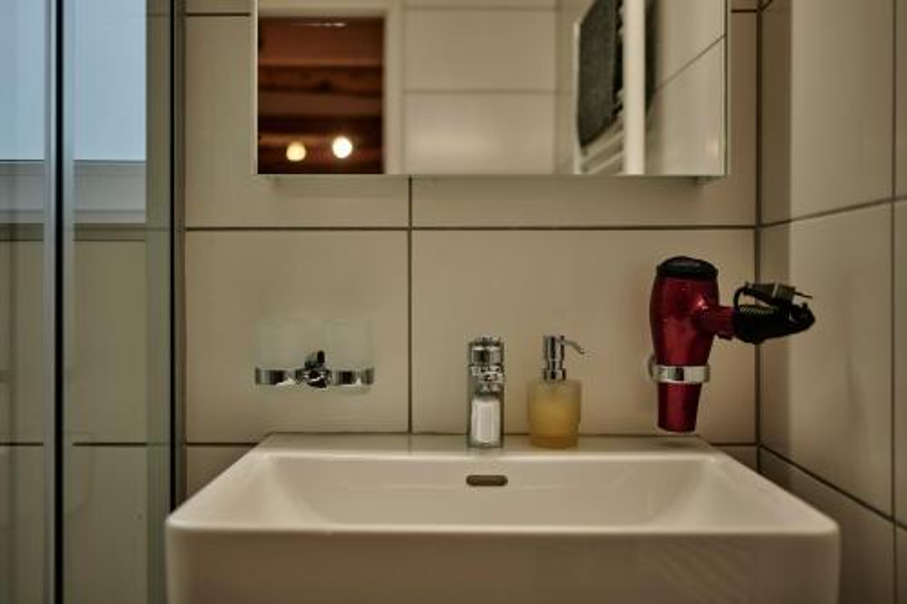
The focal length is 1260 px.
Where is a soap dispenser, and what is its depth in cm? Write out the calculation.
Pixel: (554, 398)
Edge pixels: (552, 447), (557, 336)
Span in the image = √((557 - 552)² + (447 - 336)²) = 111 px
Physical span ≈ 16.5 cm
Distance = focal length · physical span / span in the image = 1260 · 16.5 / 111 = 187.3 cm
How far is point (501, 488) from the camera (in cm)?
181.7
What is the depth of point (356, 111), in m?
1.973
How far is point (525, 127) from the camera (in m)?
1.972
